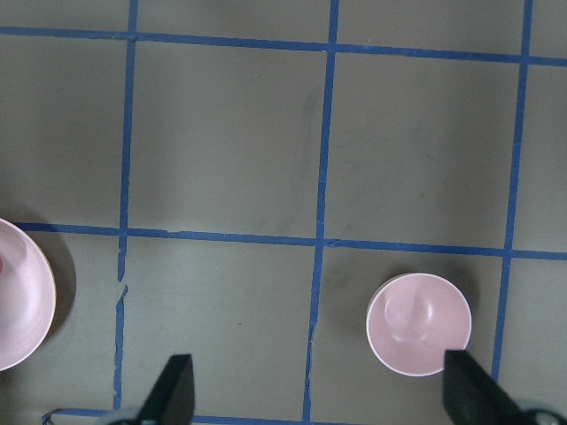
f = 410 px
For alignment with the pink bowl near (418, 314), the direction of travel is right.
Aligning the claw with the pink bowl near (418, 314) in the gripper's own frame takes 152 millimetres right and 106 millimetres down.
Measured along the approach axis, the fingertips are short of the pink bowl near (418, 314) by 349 millimetres.
